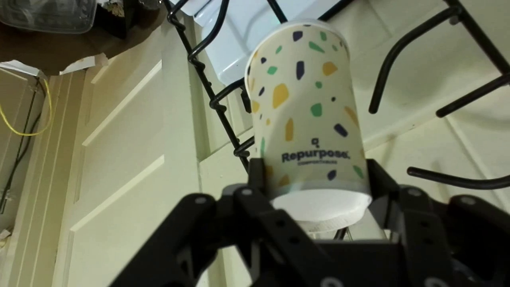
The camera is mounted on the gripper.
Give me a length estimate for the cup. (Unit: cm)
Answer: about 12.8 centimetres
